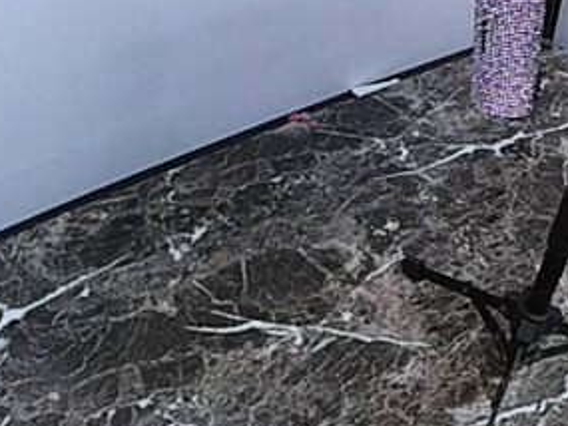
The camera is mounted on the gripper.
Q: In this photo, does the spot at (200,277) lie less than 70 centimetres from the point the shot was taken from?
A: yes
Q: Estimate the camera's range to the spot at (238,26). Reply in plain English.
A: Somewhere near 61.7 centimetres.
Q: 30 centimetres: is the spot at (525,381) farther than that from the camera?
A: yes
Q: Determine whether the spot at (170,277) is positioned at a distance of less than 30 centimetres from the camera.
A: no
Q: Tell me which of the spot at (557,2) and the spot at (465,104) sits nearer to the lens. Reply in plain English.
A: The spot at (465,104) is closest.
Q: The spot at (287,299) is less than 100 centimetres from camera, true?
A: yes
